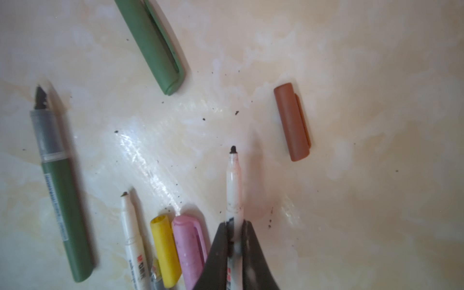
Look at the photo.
If a person described the yellow cap at (x=160, y=225) as being to the left of the brown cap at (x=289, y=106) here, did they get it right? Format: JSON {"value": "yes"}
Along the image's horizontal, which way should someone push the brown cap at (x=289, y=106) to move it toward the yellow cap at (x=160, y=225), left or right? Format: JSON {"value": "left"}
Which of the brown cap at (x=289, y=106) or the yellow cap at (x=160, y=225) sits with a smaller gap to the image's lower border? Format: JSON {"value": "the yellow cap"}
